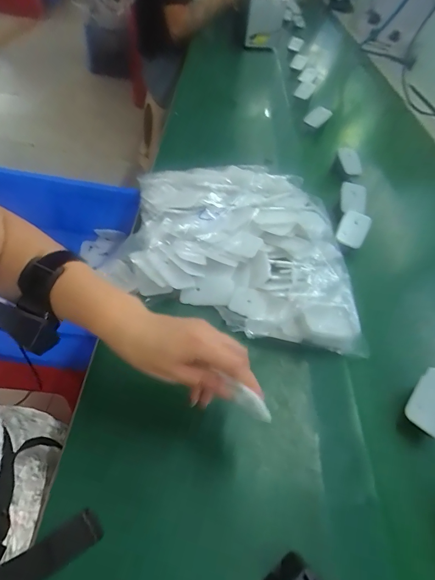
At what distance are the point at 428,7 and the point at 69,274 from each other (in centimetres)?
123.1

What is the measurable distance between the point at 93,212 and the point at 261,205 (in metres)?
0.452

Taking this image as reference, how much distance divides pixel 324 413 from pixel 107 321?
244 mm

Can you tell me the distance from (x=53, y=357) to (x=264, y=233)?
0.415m

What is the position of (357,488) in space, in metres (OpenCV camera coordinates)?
(0.132, 0.186, 0.328)

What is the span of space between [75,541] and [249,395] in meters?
0.183

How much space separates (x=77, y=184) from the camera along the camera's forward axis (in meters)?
0.775

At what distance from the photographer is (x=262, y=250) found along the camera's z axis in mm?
480

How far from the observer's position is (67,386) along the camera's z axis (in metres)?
0.669

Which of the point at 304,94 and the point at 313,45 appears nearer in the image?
the point at 304,94

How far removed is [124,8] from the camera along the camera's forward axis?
5.835ft

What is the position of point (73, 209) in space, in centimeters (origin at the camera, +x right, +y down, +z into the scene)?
(-33.4, -18.7, 80.7)

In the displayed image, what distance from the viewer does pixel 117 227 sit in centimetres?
79.8

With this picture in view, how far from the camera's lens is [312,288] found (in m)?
0.424

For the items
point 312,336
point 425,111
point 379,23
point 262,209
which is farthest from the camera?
point 379,23

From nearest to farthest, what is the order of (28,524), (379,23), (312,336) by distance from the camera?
(28,524) < (312,336) < (379,23)

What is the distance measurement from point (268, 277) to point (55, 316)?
258mm

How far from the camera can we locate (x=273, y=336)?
0.418m

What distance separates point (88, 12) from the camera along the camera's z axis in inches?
80.77

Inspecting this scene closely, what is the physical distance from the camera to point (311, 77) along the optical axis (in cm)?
95.2

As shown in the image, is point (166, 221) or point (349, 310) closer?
point (349, 310)

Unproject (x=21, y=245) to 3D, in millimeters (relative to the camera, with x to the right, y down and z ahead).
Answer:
(-190, -43, 337)

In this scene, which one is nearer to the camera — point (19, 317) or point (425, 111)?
point (19, 317)
